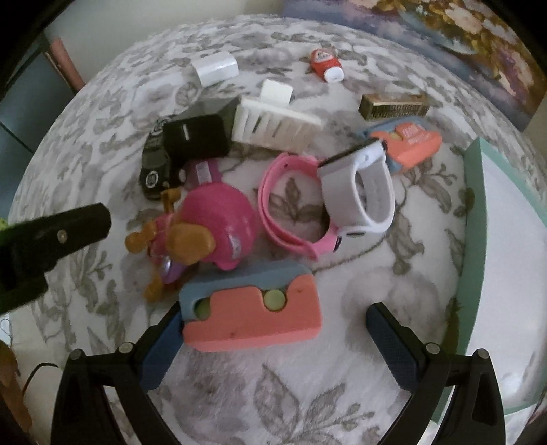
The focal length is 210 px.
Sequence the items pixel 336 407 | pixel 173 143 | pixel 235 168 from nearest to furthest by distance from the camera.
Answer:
pixel 336 407
pixel 173 143
pixel 235 168

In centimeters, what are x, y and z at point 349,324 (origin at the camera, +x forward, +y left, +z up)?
(10.8, -4.1, -4.7)

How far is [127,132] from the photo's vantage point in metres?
0.162

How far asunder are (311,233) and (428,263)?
0.276 feet

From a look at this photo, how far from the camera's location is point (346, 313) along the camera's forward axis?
0.110m

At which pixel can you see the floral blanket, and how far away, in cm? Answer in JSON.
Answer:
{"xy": [342, 393], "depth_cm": 9.6}

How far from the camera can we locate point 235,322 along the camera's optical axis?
0.305 feet

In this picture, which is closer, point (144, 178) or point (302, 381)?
point (302, 381)

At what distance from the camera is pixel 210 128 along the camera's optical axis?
10.9 centimetres

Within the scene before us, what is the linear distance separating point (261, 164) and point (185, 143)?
0.176 feet

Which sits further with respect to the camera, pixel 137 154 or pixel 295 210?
pixel 137 154

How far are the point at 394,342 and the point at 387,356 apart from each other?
0.011 meters

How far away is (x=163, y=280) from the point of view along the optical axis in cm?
9.6

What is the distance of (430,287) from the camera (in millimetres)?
110

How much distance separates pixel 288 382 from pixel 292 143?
0.146 meters

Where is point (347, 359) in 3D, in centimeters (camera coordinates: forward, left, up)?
(10.3, -4.0, -6.8)

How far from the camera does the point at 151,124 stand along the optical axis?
160 millimetres

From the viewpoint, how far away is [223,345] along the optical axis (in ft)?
0.303
